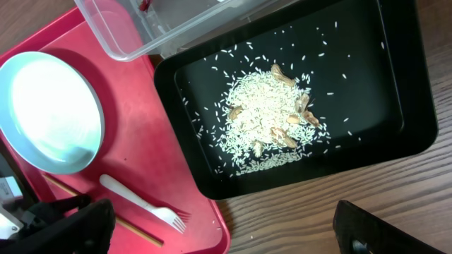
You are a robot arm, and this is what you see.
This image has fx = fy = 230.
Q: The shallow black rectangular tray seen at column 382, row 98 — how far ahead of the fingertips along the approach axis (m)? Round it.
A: 0.18 m or so.
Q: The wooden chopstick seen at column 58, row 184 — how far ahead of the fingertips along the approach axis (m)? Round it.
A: 0.24 m or so.
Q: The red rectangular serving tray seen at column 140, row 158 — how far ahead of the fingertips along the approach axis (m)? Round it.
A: 0.22 m or so.
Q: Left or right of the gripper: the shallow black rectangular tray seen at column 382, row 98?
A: That's right.
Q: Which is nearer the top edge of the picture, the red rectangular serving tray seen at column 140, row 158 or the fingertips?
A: The red rectangular serving tray seen at column 140, row 158 is nearer the top of the picture than the fingertips.
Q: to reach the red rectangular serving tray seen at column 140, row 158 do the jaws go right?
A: No
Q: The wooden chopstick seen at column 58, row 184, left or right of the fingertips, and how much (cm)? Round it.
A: Something like 28 cm left.
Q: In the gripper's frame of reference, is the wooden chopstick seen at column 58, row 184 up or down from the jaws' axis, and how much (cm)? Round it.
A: Shift 18 cm down.
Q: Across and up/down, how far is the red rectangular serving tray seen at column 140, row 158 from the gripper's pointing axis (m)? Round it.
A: Move 0.13 m left and 0.12 m down.
